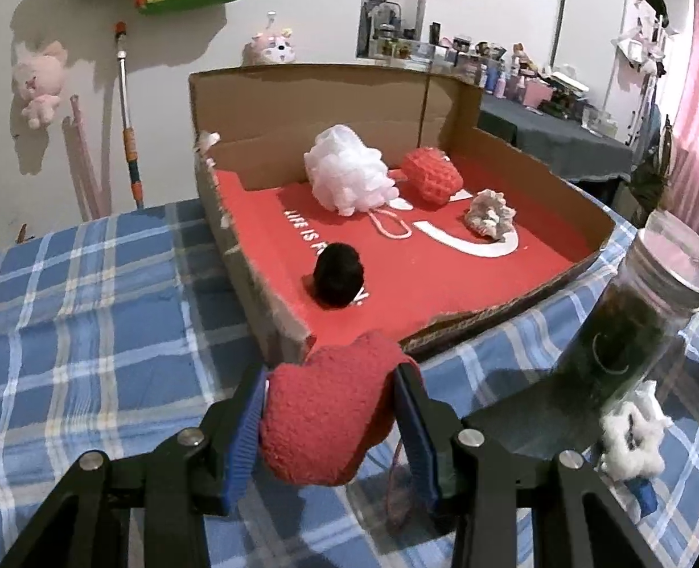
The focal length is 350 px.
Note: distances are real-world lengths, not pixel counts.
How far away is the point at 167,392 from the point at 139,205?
892mm

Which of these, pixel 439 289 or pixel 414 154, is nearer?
pixel 439 289

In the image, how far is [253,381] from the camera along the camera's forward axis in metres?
0.102

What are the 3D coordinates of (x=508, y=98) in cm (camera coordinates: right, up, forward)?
(69.7, 79.9, 124.9)

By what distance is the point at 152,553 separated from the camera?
4.0 cm

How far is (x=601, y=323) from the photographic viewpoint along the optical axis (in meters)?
0.160

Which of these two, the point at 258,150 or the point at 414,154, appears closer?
the point at 258,150

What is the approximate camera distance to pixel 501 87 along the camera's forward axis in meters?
1.212

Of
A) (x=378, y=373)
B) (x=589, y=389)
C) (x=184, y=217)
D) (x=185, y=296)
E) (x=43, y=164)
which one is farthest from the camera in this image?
(x=43, y=164)

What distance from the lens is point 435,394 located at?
0.638 feet

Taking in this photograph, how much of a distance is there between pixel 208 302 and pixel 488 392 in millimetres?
199

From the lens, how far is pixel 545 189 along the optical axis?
358mm

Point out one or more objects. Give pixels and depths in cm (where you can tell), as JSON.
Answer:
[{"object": "grey scrunchie", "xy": [489, 213], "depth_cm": 34.4}, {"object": "red knitted ball", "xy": [432, 176], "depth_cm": 36.3}, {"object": "white mesh loofah", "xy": [349, 169]}, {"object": "red cardboard box", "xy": [500, 309], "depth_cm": 21.1}, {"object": "black pom-pom", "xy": [339, 276], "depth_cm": 23.0}, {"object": "white scrunchie", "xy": [634, 440]}]

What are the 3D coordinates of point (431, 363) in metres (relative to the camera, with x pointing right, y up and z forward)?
(0.049, -0.048, 0.203)

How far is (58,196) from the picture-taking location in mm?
852

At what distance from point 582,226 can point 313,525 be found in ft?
1.249

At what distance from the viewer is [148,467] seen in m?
0.061

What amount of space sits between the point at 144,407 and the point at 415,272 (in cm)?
22.1
